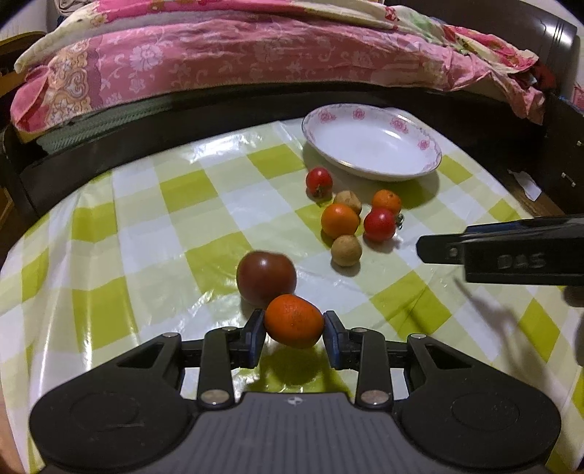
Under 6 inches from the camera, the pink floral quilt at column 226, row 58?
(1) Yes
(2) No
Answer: (2) No
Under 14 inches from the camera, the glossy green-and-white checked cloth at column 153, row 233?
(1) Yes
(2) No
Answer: (1) Yes
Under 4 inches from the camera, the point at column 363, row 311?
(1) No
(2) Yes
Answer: (1) No
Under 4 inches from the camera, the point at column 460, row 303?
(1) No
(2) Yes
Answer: (1) No
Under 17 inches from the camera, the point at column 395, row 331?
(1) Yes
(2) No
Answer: (1) Yes
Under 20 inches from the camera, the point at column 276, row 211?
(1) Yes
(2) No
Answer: (1) Yes
